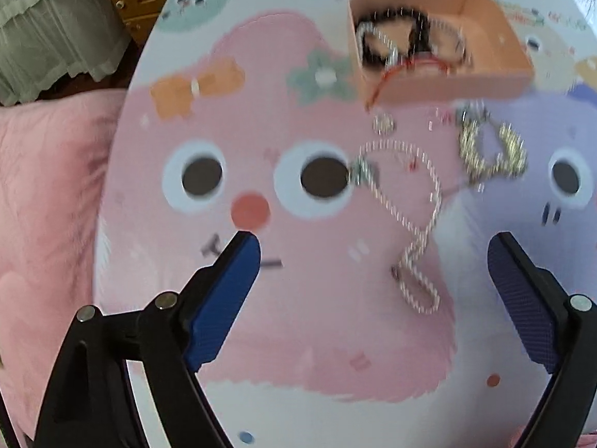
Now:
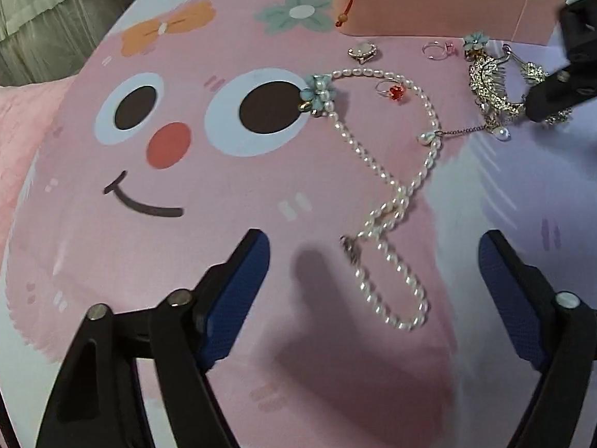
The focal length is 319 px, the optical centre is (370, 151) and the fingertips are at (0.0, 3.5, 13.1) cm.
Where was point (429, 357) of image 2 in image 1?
[441, 329]
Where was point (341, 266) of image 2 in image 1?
[391, 285]
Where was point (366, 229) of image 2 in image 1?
[403, 261]
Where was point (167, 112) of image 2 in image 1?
[238, 182]
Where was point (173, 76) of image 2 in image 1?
[229, 146]
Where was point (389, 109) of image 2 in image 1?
[407, 174]
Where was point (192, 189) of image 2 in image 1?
[282, 245]
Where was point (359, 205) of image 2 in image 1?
[397, 246]
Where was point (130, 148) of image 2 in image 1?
[212, 214]
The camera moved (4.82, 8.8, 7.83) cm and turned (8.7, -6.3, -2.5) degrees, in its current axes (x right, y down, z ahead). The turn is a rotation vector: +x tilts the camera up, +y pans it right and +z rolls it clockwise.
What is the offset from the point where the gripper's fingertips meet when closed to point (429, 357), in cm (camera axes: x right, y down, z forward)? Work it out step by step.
Same point in image 1: (441, 329)
Lens distortion: too large to triangulate
Estimated depth ≈ 11.2 cm
Right of the camera ≈ 2.5 cm
Down from the camera ≈ 8.7 cm
Offset = (right, down, depth) - fingertips = (2.5, 8.7, 11.2) - (0.0, 3.5, 13.1) = (2.5, 5.2, -1.9) cm
Between the fingers? no
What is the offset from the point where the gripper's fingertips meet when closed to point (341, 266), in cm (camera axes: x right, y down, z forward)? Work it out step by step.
Same point in image 1: (391, 285)
Lens distortion: too large to triangulate
Estimated depth ≈ 13.4 cm
Right of the camera ≈ -1.3 cm
Down from the camera ≈ 5.1 cm
Offset = (right, down, depth) - fingertips = (-1.3, 5.1, 13.4) - (0.0, 3.5, 13.1) = (-1.3, 1.6, 0.3) cm
Between the fingers? maybe
